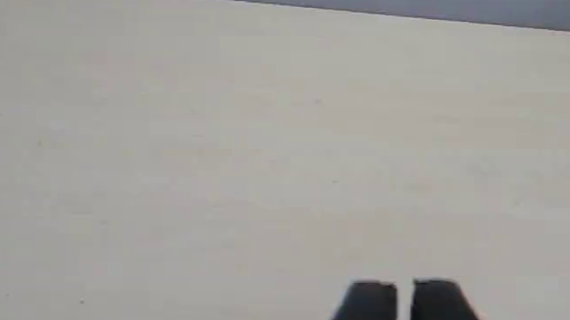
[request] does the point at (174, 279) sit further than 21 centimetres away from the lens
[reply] Yes
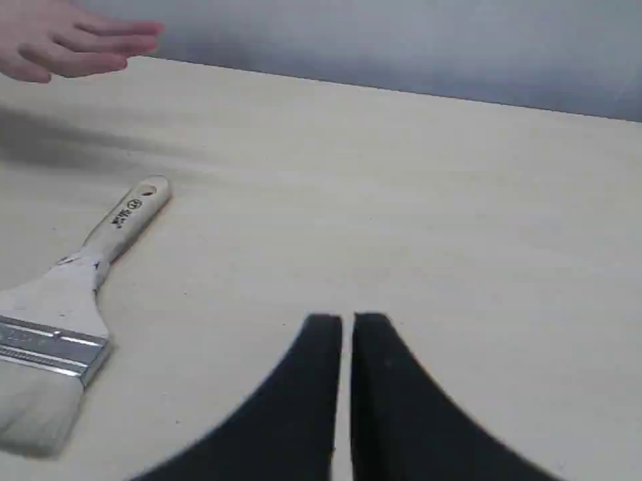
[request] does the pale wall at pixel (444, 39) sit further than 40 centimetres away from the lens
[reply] Yes
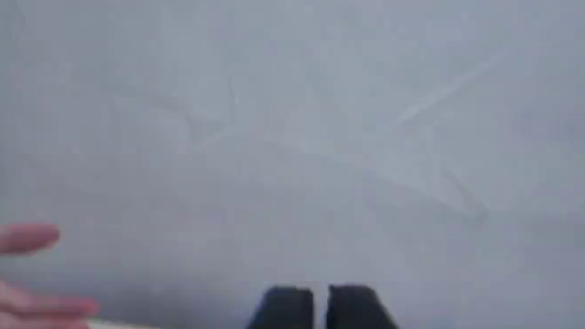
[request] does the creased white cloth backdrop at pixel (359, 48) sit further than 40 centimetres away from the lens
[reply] Yes
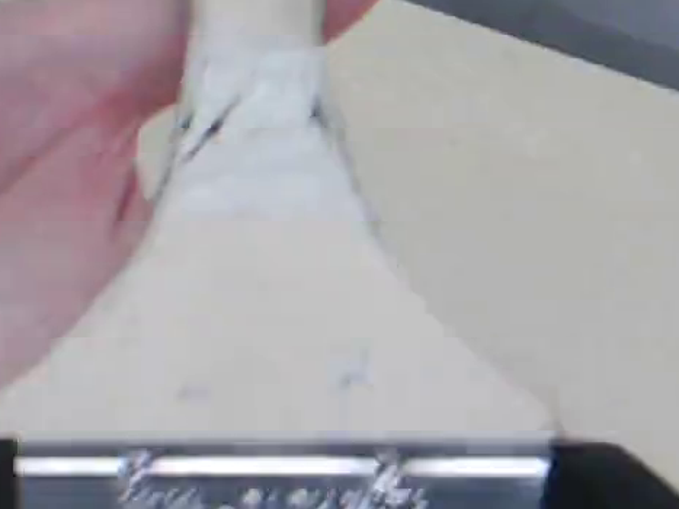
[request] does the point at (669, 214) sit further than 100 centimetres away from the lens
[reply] No
